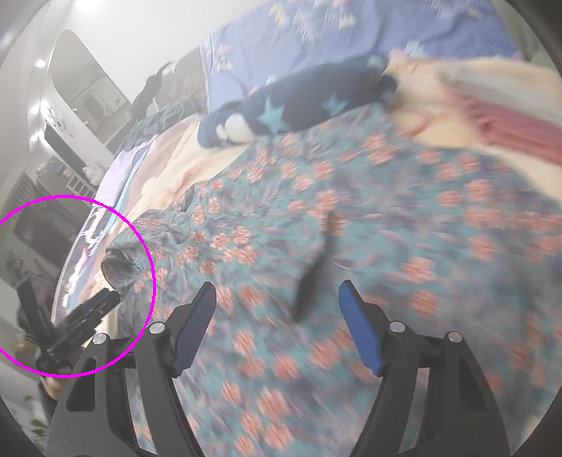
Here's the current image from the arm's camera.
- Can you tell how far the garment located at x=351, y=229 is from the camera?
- Seen from the camera, the garment located at x=351, y=229 lies at a depth of 15.9 cm.
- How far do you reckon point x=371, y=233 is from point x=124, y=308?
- The real-world distance between point x=371, y=233 and point x=124, y=308 is approximately 30.6 cm.
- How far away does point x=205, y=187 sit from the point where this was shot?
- The camera is separated from point x=205, y=187 by 27.2 cm.
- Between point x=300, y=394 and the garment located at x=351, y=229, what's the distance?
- Point x=300, y=394 and the garment located at x=351, y=229 are 12.5 cm apart.
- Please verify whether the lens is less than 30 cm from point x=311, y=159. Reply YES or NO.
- YES
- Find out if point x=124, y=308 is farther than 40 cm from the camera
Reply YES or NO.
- NO
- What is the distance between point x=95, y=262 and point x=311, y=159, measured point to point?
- The vector from point x=95, y=262 to point x=311, y=159 has a length of 66.8 cm.
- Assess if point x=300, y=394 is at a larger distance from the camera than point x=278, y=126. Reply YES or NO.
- NO
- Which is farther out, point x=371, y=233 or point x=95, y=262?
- Of point x=371, y=233 and point x=95, y=262, the more remote from the camera is point x=95, y=262.
